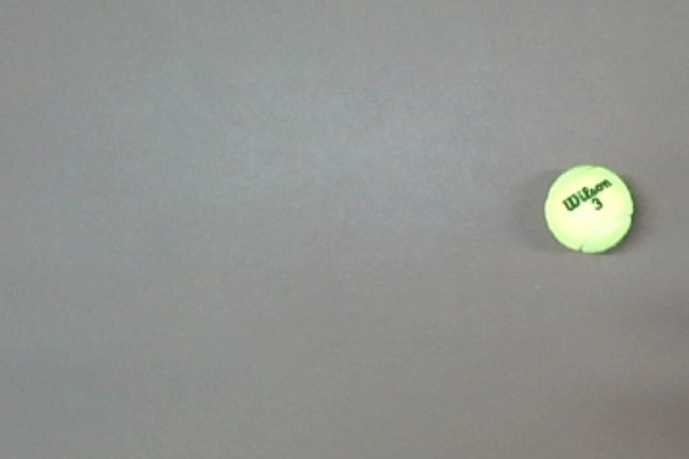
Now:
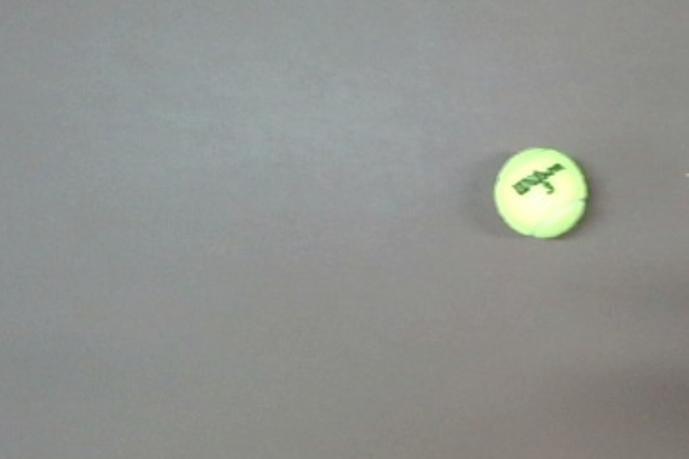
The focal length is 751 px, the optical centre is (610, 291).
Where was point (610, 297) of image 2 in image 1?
[656, 311]
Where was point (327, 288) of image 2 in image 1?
[381, 301]
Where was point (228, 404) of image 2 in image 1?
[286, 412]
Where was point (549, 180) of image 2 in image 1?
[597, 196]
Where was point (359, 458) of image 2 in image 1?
out of view
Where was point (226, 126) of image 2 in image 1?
[289, 145]
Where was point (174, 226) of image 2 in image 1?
[238, 241]
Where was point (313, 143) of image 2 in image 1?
[370, 162]
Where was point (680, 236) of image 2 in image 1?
out of view
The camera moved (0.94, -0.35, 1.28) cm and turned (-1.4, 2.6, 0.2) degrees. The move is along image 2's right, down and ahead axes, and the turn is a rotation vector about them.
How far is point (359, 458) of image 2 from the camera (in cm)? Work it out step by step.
Same point in image 1: out of view, so can't triangulate
Estimated depth ~ 63.2 cm
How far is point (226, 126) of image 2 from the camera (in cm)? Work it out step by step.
Same point in image 1: (289, 145)
Lens distortion: small
With the camera's turn undone = (289, 145) rotated by (1.4, -2.6, -0.2) degrees = (246, 124)
Parallax in x = 246 - 226 = 20 px
Pixels from centre = 246 - 610 = -364 px
Depth = (focal length * move right - pixels from centre * move ahead) / parallax = (751 * 0.94 - (-364) * 1.28) / 20 = (705.94 - (-465.92)) / 20 = 1171.86 / 20 = 58.6 cm
